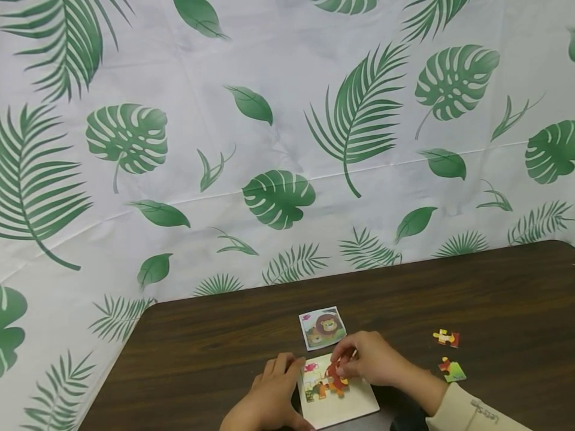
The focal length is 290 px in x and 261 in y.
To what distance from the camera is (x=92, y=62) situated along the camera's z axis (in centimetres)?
48.0

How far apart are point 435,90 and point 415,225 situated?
0.310 meters

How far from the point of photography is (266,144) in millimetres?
549

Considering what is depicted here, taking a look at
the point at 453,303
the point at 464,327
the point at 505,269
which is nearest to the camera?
the point at 464,327

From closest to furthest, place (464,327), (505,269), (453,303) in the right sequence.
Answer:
1. (464,327)
2. (453,303)
3. (505,269)

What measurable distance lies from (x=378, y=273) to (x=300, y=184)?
0.304 meters

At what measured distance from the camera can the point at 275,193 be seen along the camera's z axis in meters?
0.599

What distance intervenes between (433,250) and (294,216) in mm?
350

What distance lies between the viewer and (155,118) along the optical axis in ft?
1.719

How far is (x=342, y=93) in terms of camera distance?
506 mm

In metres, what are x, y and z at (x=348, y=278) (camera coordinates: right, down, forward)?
(0.145, 0.165, 0.666)

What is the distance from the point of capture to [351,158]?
565 millimetres

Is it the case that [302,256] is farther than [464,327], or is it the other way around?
[302,256]

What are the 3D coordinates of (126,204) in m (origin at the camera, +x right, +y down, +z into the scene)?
(-0.313, -0.025, 0.595)

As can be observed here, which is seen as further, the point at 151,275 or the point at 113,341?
the point at 151,275

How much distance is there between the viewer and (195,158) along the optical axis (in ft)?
1.832

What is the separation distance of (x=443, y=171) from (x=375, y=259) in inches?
10.55

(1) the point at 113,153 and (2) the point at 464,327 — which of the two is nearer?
(2) the point at 464,327

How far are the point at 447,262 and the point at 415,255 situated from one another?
0.076 meters

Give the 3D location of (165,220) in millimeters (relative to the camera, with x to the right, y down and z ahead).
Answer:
(-249, 11, 618)

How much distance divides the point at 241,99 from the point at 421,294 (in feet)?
1.807

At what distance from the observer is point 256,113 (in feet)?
1.709

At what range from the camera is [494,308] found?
0.507 m
